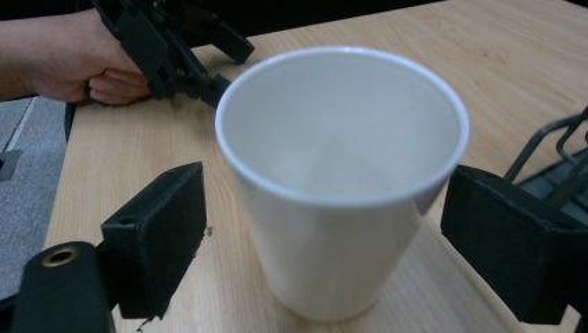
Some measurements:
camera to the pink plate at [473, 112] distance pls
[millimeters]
I don't see any pink plate in this image.
